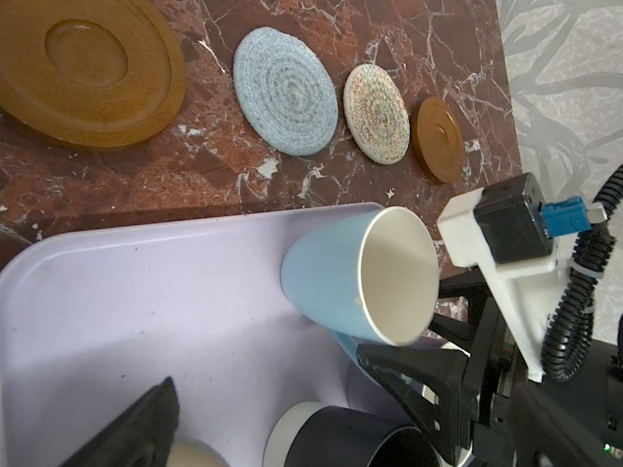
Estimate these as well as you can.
camera depth of the light-blue mug at pixel (319, 274) (cm) = 23.0
the light-blue mug at pixel (319, 274) longest visible dimension (cm) = 11.5
